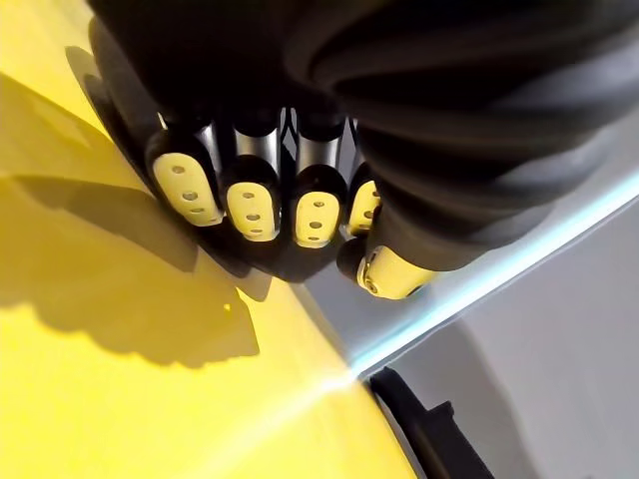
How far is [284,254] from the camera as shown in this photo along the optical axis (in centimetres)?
15.3

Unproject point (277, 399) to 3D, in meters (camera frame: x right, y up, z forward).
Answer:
(-0.018, -0.054, 0.110)

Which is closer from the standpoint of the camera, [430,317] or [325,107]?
[325,107]

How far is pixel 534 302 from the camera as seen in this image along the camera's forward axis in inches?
33.55

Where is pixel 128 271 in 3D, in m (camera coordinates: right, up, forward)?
(-0.040, -0.005, 0.062)

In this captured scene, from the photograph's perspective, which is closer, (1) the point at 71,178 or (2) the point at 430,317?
(1) the point at 71,178

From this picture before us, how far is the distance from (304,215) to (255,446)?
66 millimetres

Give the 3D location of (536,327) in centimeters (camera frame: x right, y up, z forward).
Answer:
(60.1, -22.3, 86.6)

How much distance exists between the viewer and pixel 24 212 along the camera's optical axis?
2.49 inches

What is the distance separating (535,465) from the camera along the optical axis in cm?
94.4

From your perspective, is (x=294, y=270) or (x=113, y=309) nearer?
(x=113, y=309)

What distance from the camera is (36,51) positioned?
92 millimetres

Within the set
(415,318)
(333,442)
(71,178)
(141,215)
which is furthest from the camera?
(415,318)

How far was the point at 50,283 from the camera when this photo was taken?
0.224 ft

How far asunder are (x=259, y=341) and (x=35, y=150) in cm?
10.2

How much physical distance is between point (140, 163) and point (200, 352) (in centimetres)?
8.0

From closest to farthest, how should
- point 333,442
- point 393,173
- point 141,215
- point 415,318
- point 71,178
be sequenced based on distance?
point 393,173 → point 71,178 → point 141,215 → point 333,442 → point 415,318

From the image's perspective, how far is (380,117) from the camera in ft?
0.180

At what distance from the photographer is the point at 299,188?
0.099 metres

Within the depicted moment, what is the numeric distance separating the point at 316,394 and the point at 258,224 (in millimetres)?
95

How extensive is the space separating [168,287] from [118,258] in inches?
1.90

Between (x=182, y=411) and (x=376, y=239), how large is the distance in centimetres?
6.4

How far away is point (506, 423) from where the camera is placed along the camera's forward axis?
0.907 meters
